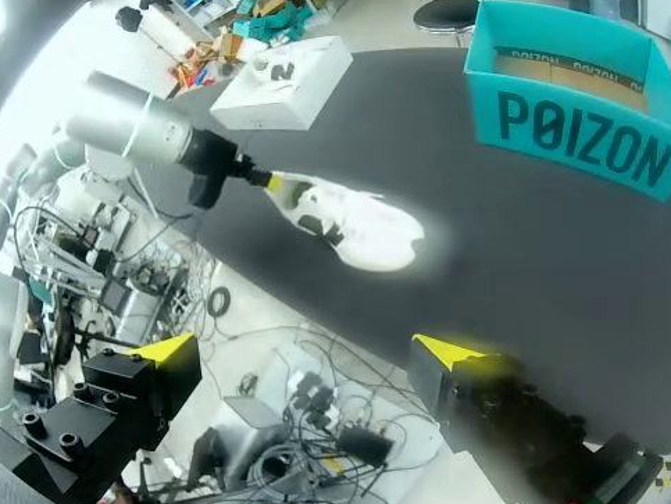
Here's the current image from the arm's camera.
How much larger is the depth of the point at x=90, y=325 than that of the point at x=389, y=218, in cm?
The point at x=90, y=325 is farther from the camera than the point at x=389, y=218 by 218.2 cm.
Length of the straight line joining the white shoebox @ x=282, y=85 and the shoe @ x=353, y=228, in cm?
As the crow flies, the white shoebox @ x=282, y=85 to the shoe @ x=353, y=228 is 63.8 cm.
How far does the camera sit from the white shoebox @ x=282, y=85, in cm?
From the lens, the white shoebox @ x=282, y=85 is about 79.9 cm away.
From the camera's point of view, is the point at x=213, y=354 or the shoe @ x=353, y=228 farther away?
Checking the shoe @ x=353, y=228 against the point at x=213, y=354, the farther from the camera turns out to be the point at x=213, y=354.
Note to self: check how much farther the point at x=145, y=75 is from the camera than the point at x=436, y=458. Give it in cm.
The offset in depth of the point at x=145, y=75 relative to the point at x=436, y=458 is 251.4 cm.
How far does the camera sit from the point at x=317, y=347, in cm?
The point at x=317, y=347 sits 119.2 cm from the camera.
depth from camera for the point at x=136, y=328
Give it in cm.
From the lens, the point at x=136, y=328 is about 172.8 cm away.
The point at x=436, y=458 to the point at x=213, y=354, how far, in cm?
A straight line from the point at x=436, y=458 to the point at x=213, y=354 would be 132.6 cm long.
